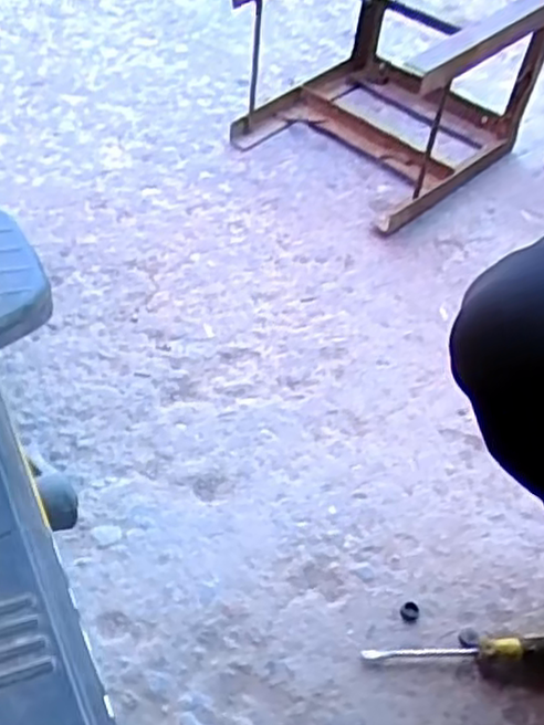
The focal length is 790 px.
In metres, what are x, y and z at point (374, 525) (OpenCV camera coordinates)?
(0.093, 0.150, 0.714)

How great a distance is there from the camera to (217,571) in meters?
0.661

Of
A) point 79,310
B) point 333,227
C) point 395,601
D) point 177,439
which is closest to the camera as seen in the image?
point 395,601

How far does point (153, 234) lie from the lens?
0.958m

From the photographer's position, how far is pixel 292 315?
89.6 cm

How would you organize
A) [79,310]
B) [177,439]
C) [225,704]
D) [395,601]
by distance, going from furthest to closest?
[79,310], [177,439], [395,601], [225,704]

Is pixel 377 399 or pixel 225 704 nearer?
pixel 225 704

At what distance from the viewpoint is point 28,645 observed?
0.302 metres

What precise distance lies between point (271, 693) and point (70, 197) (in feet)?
2.145

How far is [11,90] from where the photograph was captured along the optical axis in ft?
3.625

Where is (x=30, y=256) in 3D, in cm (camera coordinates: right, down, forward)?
(-20.3, -8.7, 66.2)

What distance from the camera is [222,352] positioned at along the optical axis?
843 millimetres

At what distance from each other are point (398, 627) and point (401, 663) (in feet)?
0.109

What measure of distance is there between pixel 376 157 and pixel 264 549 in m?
0.624

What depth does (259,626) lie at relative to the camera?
633mm

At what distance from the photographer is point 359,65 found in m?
1.215

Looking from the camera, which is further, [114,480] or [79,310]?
[79,310]

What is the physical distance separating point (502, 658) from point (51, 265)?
2.039 feet

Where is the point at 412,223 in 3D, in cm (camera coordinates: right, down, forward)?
(17.1, -16.6, 101.5)

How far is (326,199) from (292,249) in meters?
0.109

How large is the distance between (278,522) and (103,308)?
0.321m

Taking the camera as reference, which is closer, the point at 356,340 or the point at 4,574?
the point at 4,574

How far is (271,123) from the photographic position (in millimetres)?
1129
